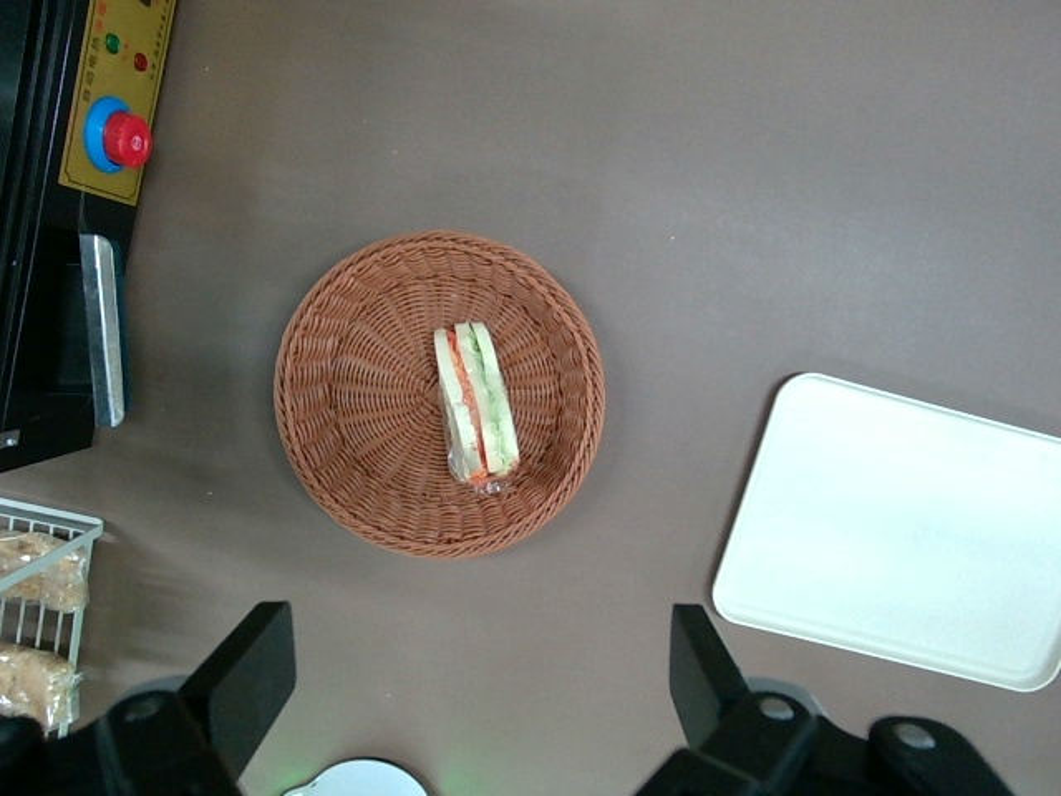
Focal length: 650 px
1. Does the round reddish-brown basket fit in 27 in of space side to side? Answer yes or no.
yes
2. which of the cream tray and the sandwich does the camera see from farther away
the cream tray
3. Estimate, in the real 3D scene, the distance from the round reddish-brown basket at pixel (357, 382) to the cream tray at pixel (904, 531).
22 in
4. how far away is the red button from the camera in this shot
20 in
